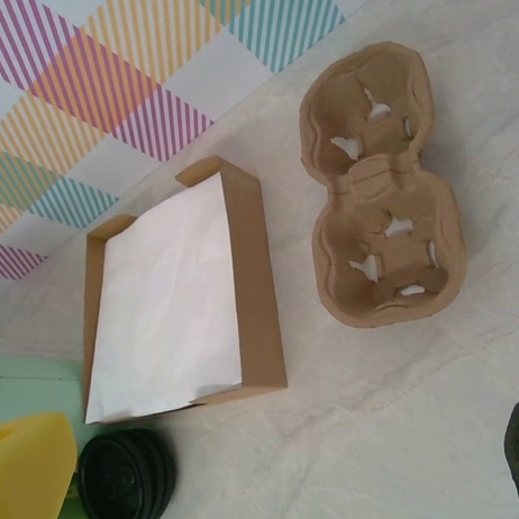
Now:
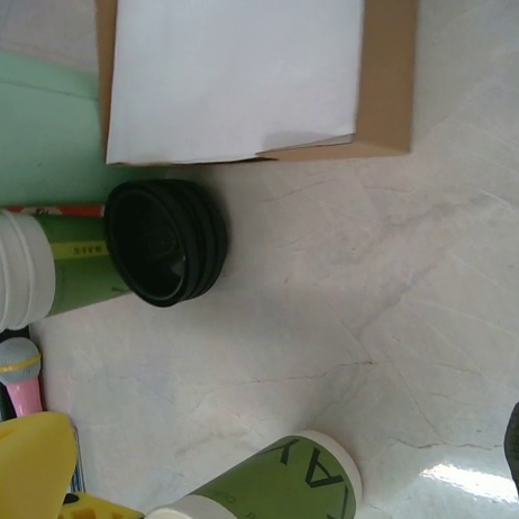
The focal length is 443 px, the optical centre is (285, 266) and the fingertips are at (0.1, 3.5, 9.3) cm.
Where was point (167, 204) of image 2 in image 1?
[128, 447]
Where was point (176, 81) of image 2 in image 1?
[137, 362]
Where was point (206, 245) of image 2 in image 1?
[157, 476]
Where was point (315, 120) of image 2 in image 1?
[222, 377]
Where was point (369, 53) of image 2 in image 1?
[245, 337]
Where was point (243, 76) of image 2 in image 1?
[179, 355]
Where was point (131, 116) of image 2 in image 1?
[105, 389]
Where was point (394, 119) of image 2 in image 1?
[271, 369]
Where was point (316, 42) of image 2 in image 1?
[218, 332]
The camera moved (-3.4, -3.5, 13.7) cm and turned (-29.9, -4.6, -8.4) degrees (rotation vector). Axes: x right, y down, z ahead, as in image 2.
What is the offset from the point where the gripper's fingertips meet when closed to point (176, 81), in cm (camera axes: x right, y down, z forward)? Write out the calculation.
Same point in image 1: (137, 362)
Lens distortion: small
Without the rotation = (137, 362) rotated by (29.9, 4.6, 8.4) degrees = (176, 105)
Disparity in y = 105 - 81 = 24 px
Pixels from centre = 105 - 266 = -161 px
Depth = (focal length * move down - pixels from centre * move ahead) / disparity = (443 * (-3.5) - (-161) * 13.7) / 24 = (-1550.5 - (-2205.7)) / 24 = 655.2 / 24 = 27.3 cm
Right of the camera = (x - centre x) * depth / focal length = (176 - 285) * 27.3 / 443 = -6.7 cm
Down from the camera = (y - centre y) * depth / focal length = (81 - 266) * 27.3 / 443 = -11.4 cm
From the fingertips = (right, down, depth) - fingertips = (-6.7, -11.4, 27.3) - (0.1, 3.5, 9.3) = (-6.8, -14.9, 18.0) cm
Between the fingers? no
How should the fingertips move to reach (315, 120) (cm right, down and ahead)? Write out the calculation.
Same point in image 1: (222, 377)
Lens distortion: small
Without the rotation = (222, 377) rotated by (29.9, 4.6, 8.4) degrees = (260, 133)
Disparity in x = 260 - 315 = -55 px
Pixels from centre = 260 - 285 = -25 px
Depth = (focal length * move right - pixels from centre * move ahead) / disparity = (443 * (-3.4) - (-25) * 13.7) / (-55) = (-1506.2 - (-342.5)) / (-55) = -1163.7 / (-55) = 21.2 cm
Right of the camera = (x - centre x) * depth / focal length = (315 - 285) * 21.2 / 443 = 1.4 cm
Down from the camera = (y - centre y) * depth / focal length = (120 - 266) * 21.2 / 443 = -7.0 cm
From the fingertips = (right, down, depth) - fingertips = (1.4, -7.0, 21.2) - (0.1, 3.5, 9.3) = (1.3, -10.5, 11.9) cm
Between the fingers? no
